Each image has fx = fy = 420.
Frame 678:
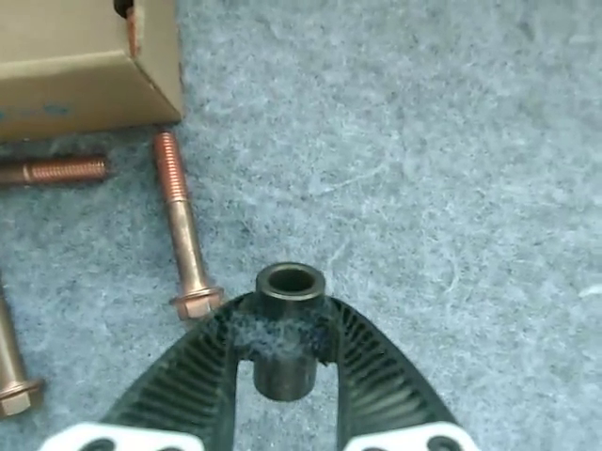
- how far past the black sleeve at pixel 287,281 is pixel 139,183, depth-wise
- 0.060 metres
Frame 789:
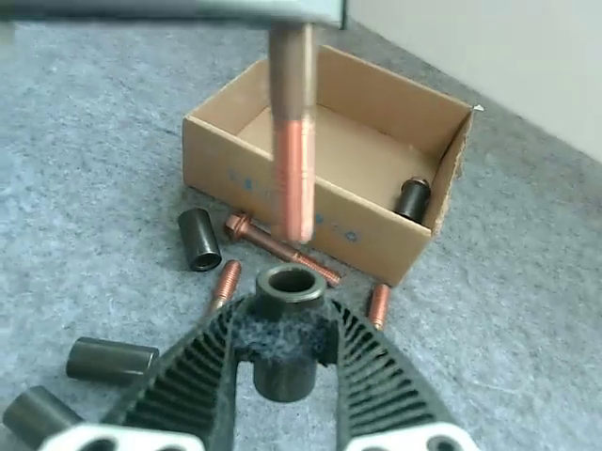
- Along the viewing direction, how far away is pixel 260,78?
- 0.315 metres
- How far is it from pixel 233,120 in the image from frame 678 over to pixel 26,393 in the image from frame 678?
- 0.133 metres
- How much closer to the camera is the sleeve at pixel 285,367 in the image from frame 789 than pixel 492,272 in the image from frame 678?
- 0.064 metres
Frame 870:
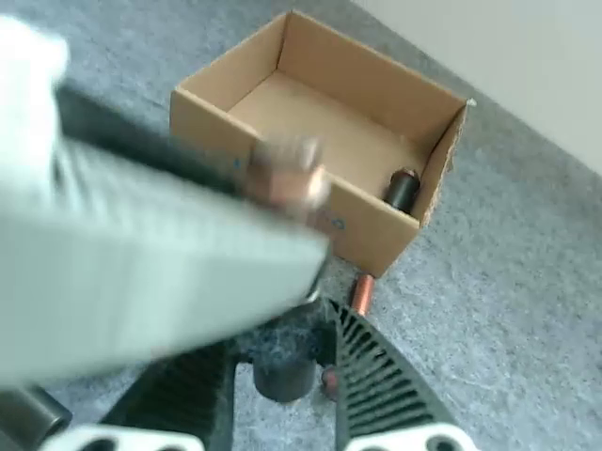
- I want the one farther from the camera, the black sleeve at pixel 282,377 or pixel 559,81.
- Pixel 559,81
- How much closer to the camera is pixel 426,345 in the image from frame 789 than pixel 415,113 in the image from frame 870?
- 0.098 metres
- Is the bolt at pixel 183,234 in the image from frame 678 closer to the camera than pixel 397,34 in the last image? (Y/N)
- Y
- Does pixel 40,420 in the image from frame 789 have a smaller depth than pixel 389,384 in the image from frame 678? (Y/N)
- N
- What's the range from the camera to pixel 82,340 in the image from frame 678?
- 0.171 metres
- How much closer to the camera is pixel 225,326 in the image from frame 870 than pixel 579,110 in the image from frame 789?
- 0.326 metres
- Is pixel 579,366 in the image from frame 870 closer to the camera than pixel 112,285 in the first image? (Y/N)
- N
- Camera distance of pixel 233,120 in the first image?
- 0.178 metres
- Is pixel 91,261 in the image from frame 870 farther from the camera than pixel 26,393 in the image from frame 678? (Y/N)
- N
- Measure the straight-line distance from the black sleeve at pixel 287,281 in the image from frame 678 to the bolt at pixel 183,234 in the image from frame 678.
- 0.067 metres
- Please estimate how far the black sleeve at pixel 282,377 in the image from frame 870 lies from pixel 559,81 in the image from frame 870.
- 0.415 metres
